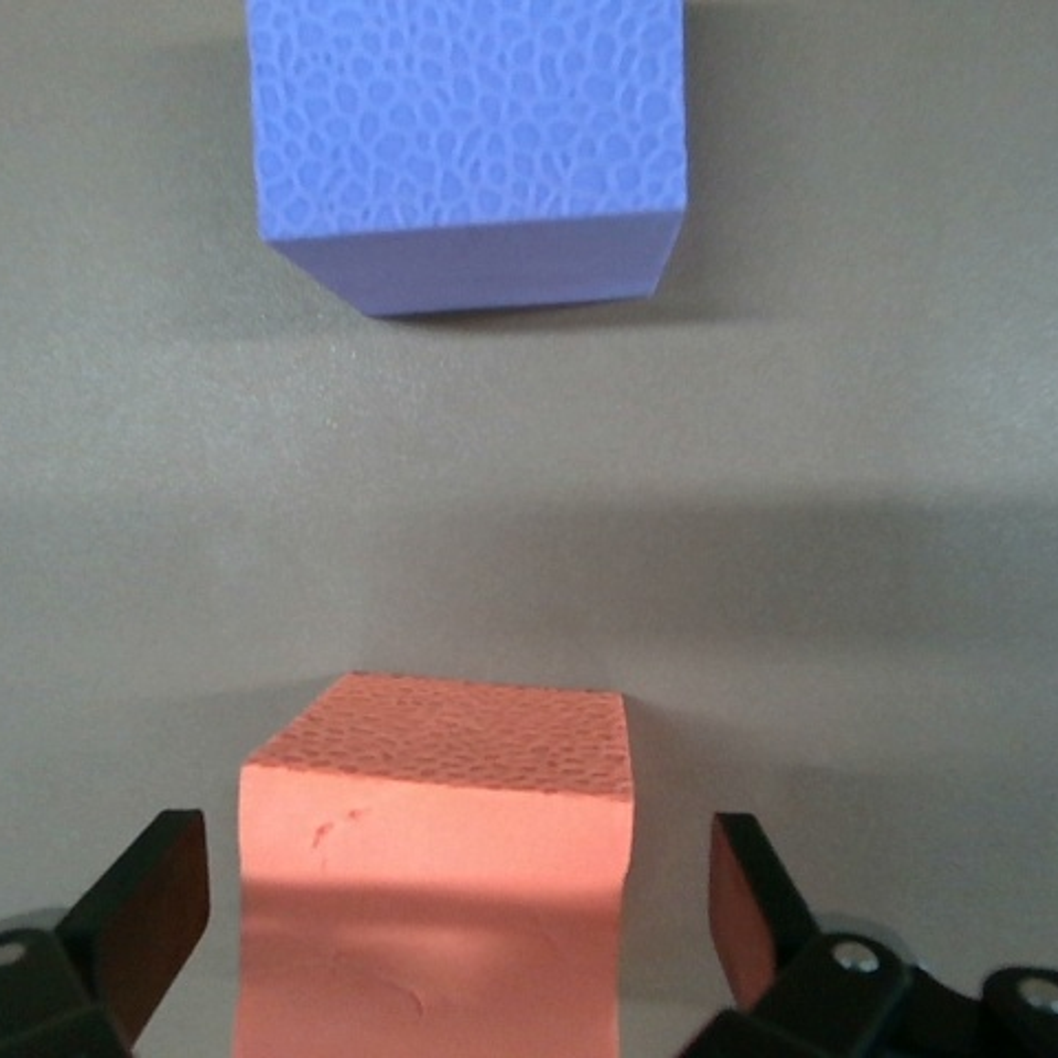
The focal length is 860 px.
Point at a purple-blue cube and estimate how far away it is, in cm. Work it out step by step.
Position in the image: (466, 144)
Endpoints: (254, 158), (688, 158)
Apparent span = 688 - 254 = 434 px
Actual span ≈ 6.0 cm
Depth = focal length * actual span / apparent span = 860 * 6.0 / 434 = 11.9 cm
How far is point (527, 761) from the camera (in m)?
0.14
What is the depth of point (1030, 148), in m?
0.17
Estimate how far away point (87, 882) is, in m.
0.19
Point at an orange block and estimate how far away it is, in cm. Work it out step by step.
Position in the image: (439, 880)
Endpoints: (241, 864), (627, 873)
Apparent span = sqrt((627 - 241)^2 + (873 - 864)^2) = 386 px
Actual span ≈ 5.6 cm
Depth = focal length * actual span / apparent span = 860 * 5.6 / 386 = 12.5 cm
